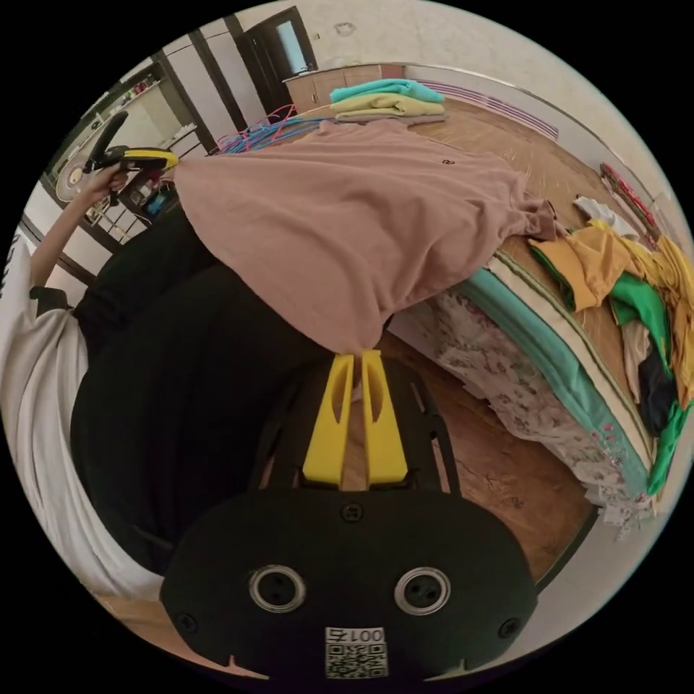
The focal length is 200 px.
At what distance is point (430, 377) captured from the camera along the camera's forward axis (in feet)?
2.083

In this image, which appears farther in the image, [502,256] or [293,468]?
[502,256]

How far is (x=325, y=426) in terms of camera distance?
0.242 ft

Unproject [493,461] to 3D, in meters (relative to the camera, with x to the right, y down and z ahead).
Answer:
(0.494, 0.369, 0.524)

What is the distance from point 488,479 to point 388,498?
0.762 m

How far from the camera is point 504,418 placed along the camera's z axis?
1.080ft

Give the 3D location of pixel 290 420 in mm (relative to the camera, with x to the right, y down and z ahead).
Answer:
(-22, 26, 75)

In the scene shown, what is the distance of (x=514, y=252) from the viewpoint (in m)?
0.169

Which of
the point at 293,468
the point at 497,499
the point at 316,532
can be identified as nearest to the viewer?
the point at 316,532

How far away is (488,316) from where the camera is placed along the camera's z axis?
209mm

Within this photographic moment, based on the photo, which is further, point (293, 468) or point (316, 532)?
point (293, 468)

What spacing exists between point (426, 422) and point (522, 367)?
0.247 m

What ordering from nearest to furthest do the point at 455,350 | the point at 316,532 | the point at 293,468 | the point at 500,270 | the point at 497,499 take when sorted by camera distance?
the point at 316,532
the point at 293,468
the point at 500,270
the point at 455,350
the point at 497,499

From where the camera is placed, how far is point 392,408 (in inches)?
3.14

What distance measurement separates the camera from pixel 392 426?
0.239 ft

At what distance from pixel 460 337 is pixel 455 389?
16.20 inches

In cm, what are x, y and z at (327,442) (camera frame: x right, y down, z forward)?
(-0.7, 3.2, 6.9)

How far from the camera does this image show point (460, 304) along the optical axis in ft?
0.759

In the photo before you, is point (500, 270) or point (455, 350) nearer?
point (500, 270)

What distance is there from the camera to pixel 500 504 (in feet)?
1.536

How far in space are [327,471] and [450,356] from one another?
35.3 centimetres

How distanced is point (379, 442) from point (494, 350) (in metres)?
0.269

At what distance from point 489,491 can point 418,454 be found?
76.8cm
